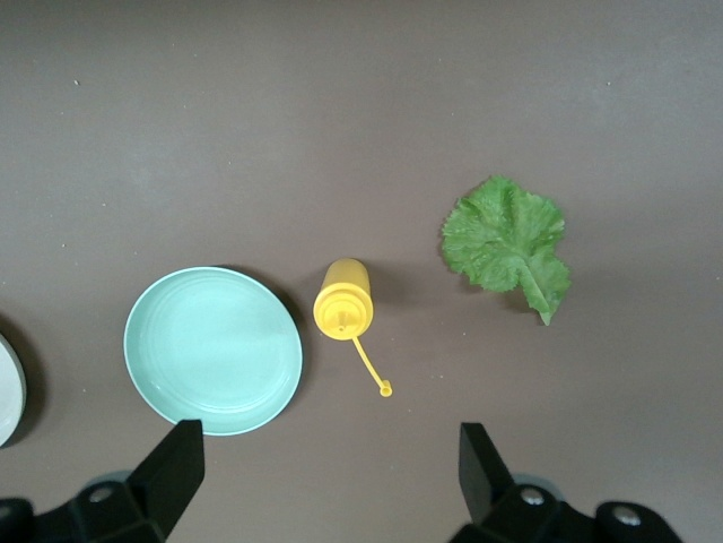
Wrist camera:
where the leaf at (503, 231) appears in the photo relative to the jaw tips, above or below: Above.
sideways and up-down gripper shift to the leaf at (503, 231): Right 160 millimeters, up 69 millimeters.
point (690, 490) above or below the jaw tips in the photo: Below.
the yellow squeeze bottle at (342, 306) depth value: 336 millimeters.
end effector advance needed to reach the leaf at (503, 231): 305 millimeters.
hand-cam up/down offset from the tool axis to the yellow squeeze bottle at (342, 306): Up 15 millimeters.
